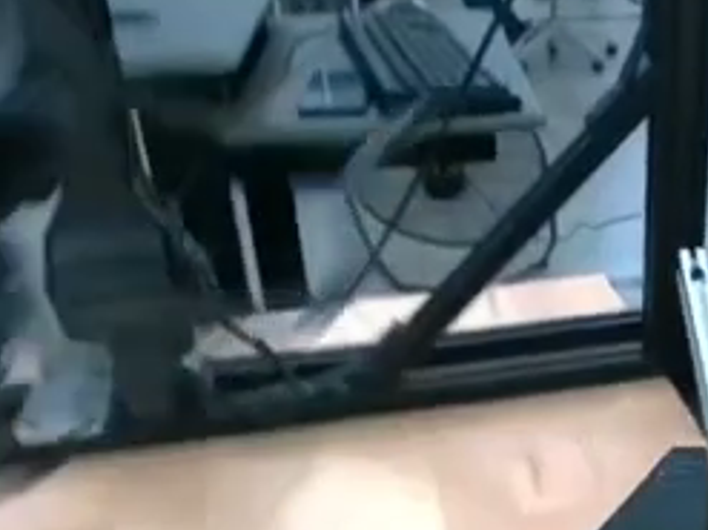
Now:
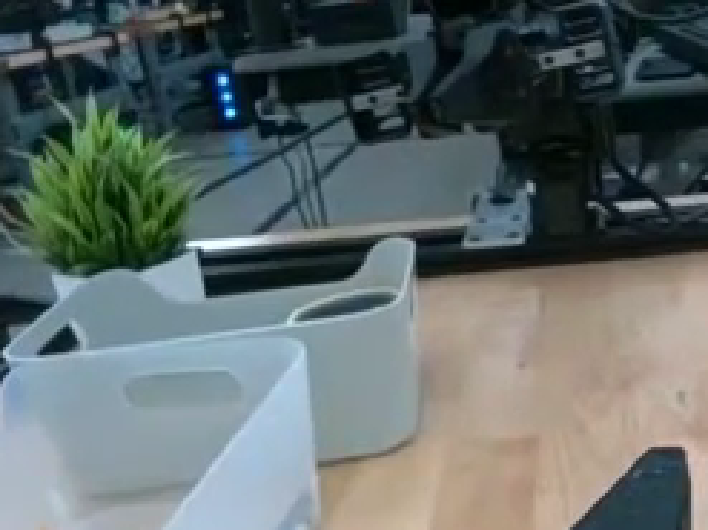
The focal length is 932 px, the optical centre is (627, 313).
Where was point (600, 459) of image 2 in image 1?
out of view
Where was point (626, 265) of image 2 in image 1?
[239, 448]
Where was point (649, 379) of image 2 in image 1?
out of view
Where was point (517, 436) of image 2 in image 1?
out of view
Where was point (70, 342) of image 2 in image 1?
out of view
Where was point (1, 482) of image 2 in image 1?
out of view
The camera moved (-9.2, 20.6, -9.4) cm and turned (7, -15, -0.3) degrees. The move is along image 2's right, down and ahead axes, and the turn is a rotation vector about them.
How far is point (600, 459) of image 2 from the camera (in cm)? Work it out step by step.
Same point in image 1: out of view, so can't triangulate
Estimated depth ~ 46.3 cm
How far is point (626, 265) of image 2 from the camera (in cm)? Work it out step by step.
Same point in image 1: (239, 448)
Lens distortion: small
Corrected for the turn = (239, 448) rotated by (-7, 15, 0.3) degrees = (496, 552)
Parallax in y = 552 - 265 = 287 px
Pixels from centre = 552 - 313 = 239 px
Depth = (focal length * move down - pixels from centre * move ahead) / parallax = (932 * 20.6 - 239 * (-9.4)) / 287 = (19199.2 - (-2246.6)) / 287 = 21445.8 / 287 = 74.7 cm
